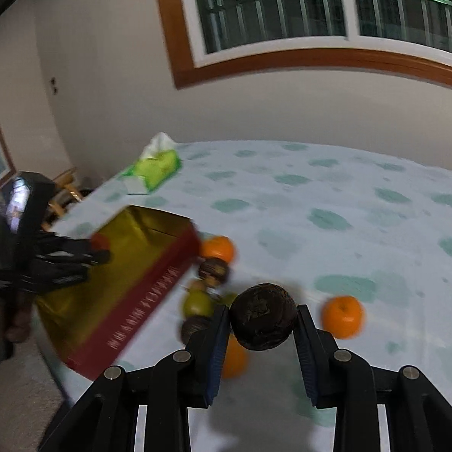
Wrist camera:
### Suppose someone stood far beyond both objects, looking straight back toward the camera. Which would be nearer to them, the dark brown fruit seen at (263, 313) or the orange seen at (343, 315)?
The orange

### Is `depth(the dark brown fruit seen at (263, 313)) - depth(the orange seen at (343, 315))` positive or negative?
Negative

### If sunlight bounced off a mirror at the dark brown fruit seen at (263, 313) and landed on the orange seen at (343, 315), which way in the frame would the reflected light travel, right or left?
Right

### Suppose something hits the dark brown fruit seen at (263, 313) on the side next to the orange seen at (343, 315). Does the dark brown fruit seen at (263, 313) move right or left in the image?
Left

